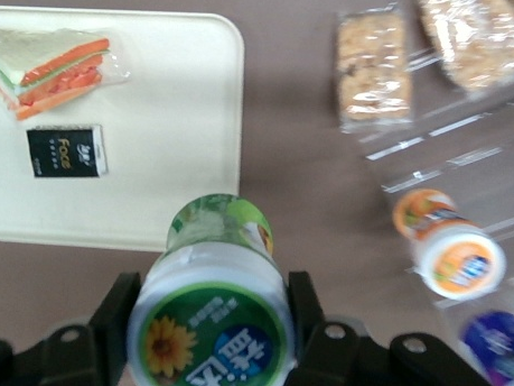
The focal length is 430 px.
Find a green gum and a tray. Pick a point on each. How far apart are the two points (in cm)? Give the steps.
Green gum: at (212, 315), depth ≈ 13.1 cm
Tray: at (185, 128), depth ≈ 46.8 cm
Difference in the image plane ≈ 8.5 cm
Depth difference = 46.8 - 13.1 = 33.7 cm
Distance = √(difference in the image plane² + depth difference²) = √(8.5² + 33.7²) = 34.8 cm
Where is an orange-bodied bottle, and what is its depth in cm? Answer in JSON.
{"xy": [450, 245], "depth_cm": 30.3}
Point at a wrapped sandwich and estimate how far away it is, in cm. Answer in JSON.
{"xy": [39, 69], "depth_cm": 37.2}
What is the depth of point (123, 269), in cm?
52.5
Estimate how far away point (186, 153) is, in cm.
47.6
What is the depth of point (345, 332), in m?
0.105
